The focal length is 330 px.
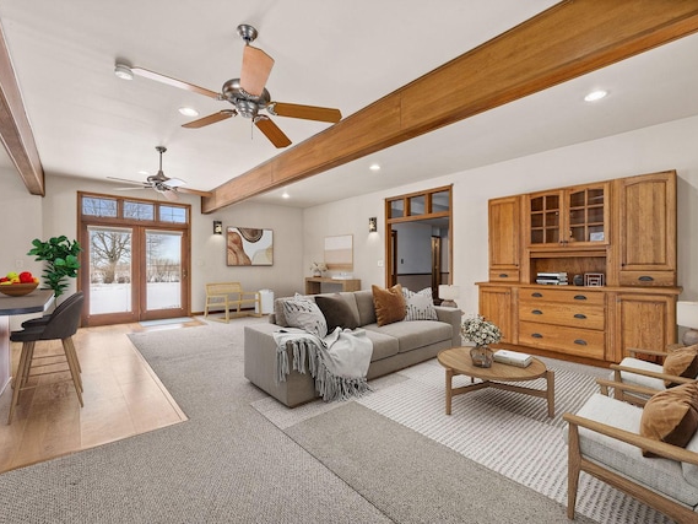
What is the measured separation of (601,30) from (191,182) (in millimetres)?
6172

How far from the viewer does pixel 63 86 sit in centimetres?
285

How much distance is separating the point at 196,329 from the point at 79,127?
345 centimetres

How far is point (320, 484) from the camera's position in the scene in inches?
71.2

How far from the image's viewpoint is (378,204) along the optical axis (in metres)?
6.96

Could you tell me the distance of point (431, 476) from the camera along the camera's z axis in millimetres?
1852

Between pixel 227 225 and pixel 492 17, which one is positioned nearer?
pixel 492 17

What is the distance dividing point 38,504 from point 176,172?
4861 mm

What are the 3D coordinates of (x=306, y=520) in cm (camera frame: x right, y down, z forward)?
(-20, 123, 156)

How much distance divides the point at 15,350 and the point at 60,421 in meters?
3.26

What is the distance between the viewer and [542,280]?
4.27m

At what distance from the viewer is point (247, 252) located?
8093 mm

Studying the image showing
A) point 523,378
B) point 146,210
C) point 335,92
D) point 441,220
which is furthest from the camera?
point 441,220

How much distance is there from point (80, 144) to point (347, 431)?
4754 mm

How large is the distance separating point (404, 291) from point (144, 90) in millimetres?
3521

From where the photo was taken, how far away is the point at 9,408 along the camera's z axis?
2.79 m

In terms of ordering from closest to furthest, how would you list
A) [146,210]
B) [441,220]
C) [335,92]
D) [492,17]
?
1. [492,17]
2. [335,92]
3. [146,210]
4. [441,220]

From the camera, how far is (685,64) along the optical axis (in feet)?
7.93

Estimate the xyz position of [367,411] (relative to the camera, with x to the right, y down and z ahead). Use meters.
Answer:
(0.15, 1.21, 2.63)

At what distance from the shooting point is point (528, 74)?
193 centimetres

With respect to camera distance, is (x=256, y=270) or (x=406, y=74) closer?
(x=406, y=74)

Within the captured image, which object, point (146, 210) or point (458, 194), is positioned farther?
point (146, 210)

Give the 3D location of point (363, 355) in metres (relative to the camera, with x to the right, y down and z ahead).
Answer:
(0.14, 0.88, 3.07)
